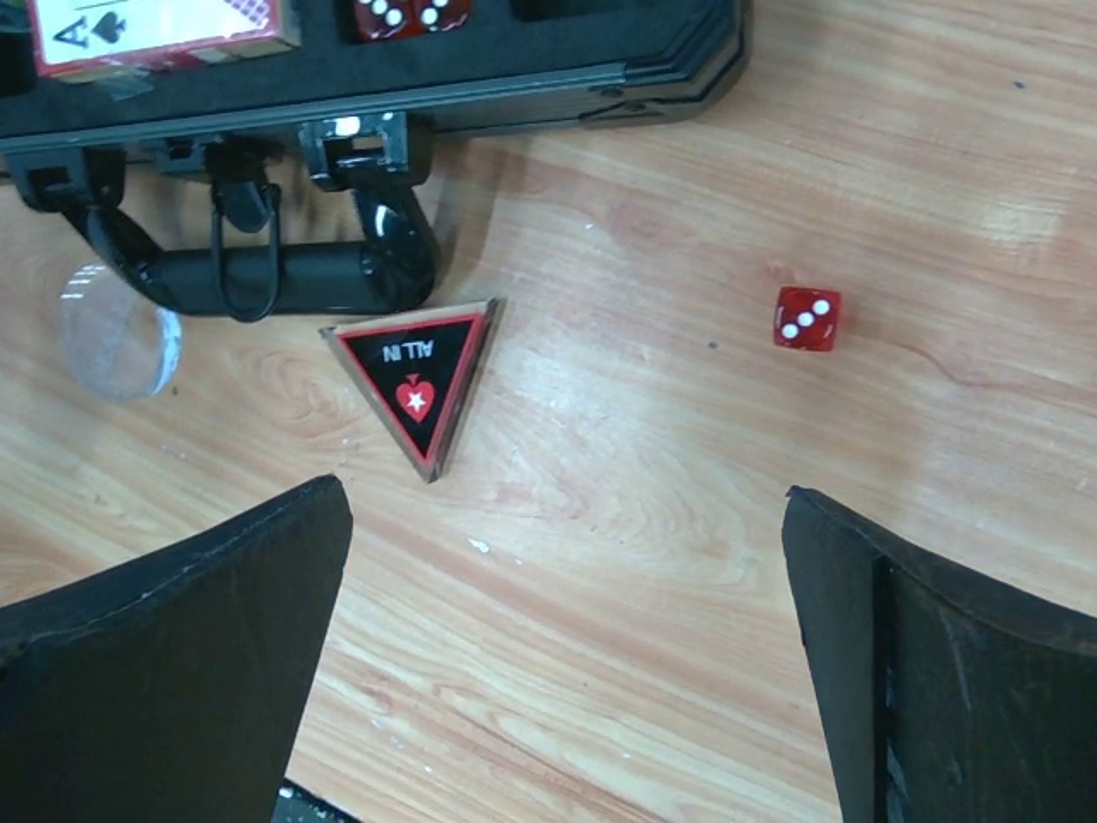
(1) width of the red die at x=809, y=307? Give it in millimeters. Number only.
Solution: 18
